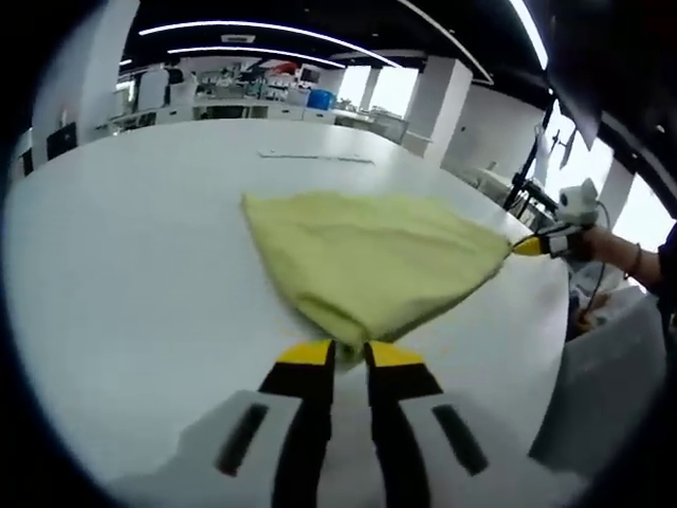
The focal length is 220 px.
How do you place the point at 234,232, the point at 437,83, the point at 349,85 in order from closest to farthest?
the point at 234,232, the point at 437,83, the point at 349,85

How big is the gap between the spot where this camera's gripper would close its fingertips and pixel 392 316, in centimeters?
5.0

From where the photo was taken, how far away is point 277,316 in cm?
14.6

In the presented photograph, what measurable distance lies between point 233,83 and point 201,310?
6.346 meters

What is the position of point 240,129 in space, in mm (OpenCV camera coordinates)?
(-347, -387, 589)

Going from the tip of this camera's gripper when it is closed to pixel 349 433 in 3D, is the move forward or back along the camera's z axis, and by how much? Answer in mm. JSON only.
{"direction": "back", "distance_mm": 31}

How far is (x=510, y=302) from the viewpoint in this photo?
0.227 meters

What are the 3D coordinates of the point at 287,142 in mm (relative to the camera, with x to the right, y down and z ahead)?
(-161, -283, 531)

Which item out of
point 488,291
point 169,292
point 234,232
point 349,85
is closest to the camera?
point 169,292

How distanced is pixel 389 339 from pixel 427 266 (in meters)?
0.113

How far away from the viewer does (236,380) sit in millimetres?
101

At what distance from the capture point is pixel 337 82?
19.733ft

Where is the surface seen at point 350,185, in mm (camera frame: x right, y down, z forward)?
(5, -109, 375)

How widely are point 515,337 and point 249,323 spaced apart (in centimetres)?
26.0

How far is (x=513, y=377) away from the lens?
0.138 metres

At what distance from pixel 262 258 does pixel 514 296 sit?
1.032 ft

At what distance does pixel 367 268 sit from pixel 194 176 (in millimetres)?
300

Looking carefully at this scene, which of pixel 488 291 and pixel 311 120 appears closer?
pixel 488 291

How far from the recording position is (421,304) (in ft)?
0.591

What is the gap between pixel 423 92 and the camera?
3.547m

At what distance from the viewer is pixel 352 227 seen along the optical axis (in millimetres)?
257

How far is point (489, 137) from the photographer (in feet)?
12.174

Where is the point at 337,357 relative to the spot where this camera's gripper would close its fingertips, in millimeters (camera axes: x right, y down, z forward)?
(-4, 20, 9)

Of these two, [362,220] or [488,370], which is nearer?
[488,370]

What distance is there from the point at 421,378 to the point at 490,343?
0.474 ft

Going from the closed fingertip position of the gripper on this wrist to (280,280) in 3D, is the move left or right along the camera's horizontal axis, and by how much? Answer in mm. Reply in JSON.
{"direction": "left", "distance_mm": 50}

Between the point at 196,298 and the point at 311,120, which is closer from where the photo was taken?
the point at 196,298
